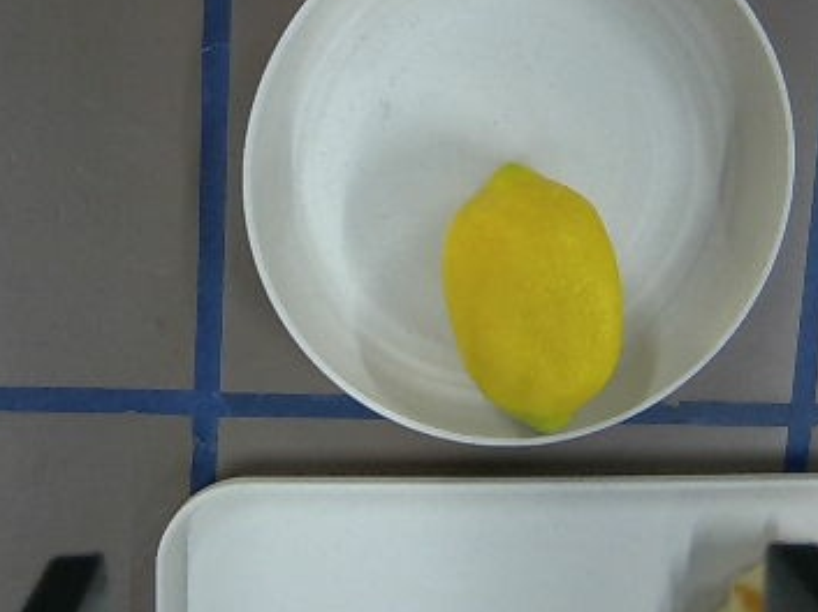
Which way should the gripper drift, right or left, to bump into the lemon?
Right.
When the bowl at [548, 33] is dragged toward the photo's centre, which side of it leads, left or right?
Left.
